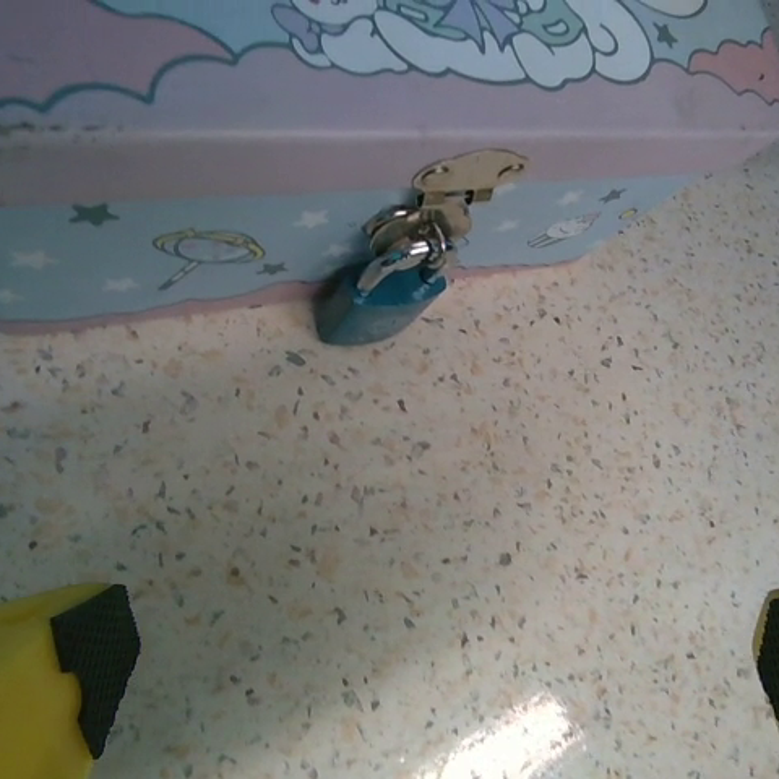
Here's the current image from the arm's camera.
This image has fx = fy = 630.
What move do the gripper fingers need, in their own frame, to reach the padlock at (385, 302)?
Move the gripper 0.013 meters left, 0.026 meters up and 0.066 meters forward.
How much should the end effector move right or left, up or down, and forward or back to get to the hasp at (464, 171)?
To get to the hasp at (464, 171): 0.004 meters right, 0.057 meters up and 0.045 meters forward.
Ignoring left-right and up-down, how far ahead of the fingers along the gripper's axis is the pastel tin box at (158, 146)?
The pastel tin box at (158, 146) is 0.014 meters ahead.
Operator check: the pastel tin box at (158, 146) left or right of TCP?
Left, that's it.
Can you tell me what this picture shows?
A pastel box with cartoon artwork, fastened with a blue padlock, sits on a speckled surface, with yellow and black gripper fingers at the lower edges.
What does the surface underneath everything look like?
It is a pale, glossy surface speckled with small gray and tan flecks.
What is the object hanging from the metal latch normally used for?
It is used to lock something shut so that others can't open it.
